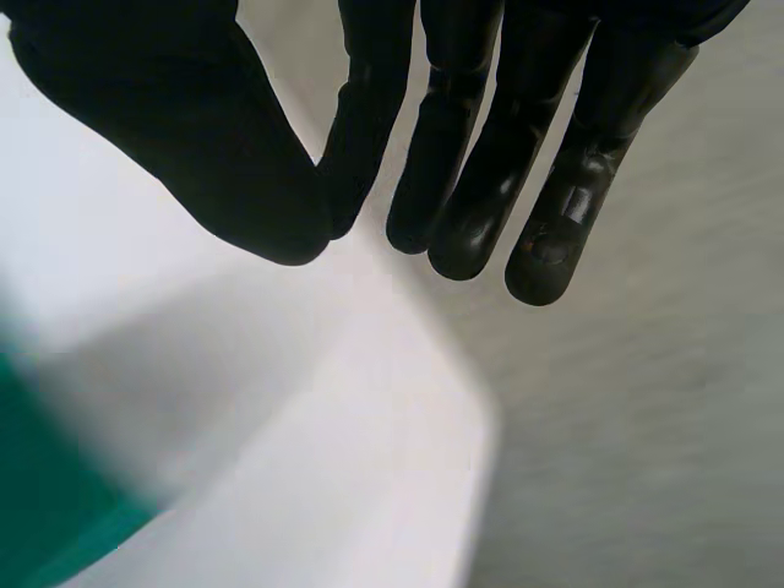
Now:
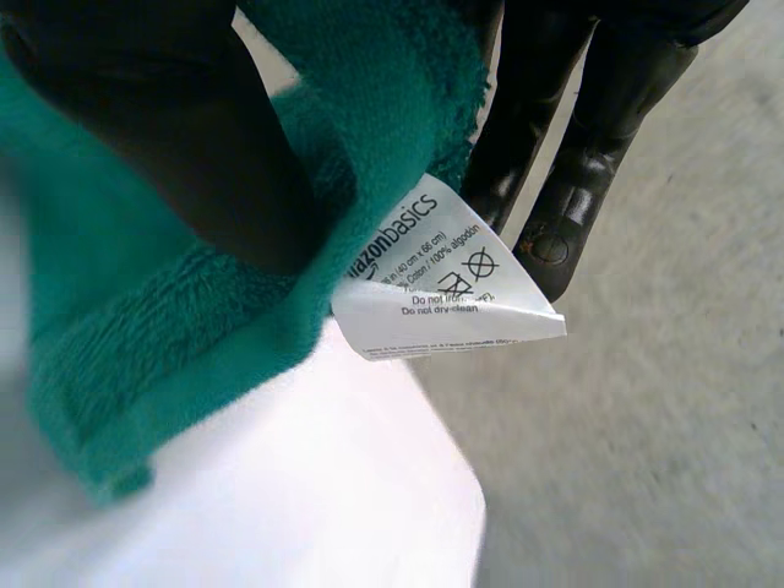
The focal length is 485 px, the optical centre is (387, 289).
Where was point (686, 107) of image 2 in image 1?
out of view
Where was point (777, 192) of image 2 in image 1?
out of view
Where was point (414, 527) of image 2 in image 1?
[429, 425]
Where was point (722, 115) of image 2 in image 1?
out of view
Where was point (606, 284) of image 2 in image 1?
[665, 145]
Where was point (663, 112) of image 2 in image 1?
out of view
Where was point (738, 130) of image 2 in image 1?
out of view
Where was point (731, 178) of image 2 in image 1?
out of view
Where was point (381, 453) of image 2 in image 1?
[392, 346]
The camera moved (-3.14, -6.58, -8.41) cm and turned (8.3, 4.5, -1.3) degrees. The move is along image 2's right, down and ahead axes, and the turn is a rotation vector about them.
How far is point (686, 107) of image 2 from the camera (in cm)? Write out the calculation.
Match in image 1: out of view, so can't triangulate
Depth ~ 57.4 cm
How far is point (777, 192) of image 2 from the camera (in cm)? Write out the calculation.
Match in image 1: out of view, so can't triangulate
Depth ~ 56.6 cm
